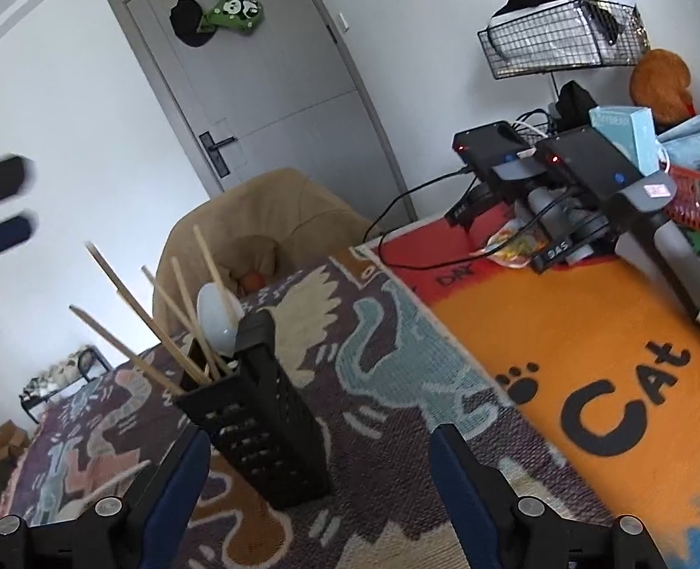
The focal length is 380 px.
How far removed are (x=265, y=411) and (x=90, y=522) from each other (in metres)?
0.147

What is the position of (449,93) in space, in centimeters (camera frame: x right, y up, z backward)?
(30.2, 57.4, -99.7)

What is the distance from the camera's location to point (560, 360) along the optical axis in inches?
10.46

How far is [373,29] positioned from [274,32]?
1.757 ft

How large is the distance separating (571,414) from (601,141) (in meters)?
0.254

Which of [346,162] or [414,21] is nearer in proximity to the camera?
[414,21]

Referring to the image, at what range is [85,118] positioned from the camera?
4.405ft

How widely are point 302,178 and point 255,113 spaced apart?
42.30 inches

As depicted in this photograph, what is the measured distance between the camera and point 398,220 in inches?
76.01

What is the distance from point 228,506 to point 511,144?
49.1cm

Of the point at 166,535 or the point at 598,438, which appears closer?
the point at 166,535

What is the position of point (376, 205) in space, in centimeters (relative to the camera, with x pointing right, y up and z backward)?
(13.8, 40.0, -188.1)

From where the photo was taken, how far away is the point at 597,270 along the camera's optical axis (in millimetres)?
337

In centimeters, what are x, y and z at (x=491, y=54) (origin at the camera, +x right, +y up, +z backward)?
(24.4, 39.7, -52.3)

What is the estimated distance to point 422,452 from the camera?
0.236m

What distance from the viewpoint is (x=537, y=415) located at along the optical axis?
0.232m

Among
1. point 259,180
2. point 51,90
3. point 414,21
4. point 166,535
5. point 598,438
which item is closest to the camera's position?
point 166,535

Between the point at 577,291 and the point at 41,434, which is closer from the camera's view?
the point at 577,291

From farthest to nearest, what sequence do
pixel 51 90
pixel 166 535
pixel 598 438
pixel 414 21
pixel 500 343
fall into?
pixel 51 90 → pixel 414 21 → pixel 500 343 → pixel 598 438 → pixel 166 535

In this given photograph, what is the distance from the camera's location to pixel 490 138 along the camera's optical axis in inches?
16.84

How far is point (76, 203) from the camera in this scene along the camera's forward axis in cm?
147.3

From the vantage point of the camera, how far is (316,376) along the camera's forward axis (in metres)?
0.358

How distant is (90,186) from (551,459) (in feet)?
6.444
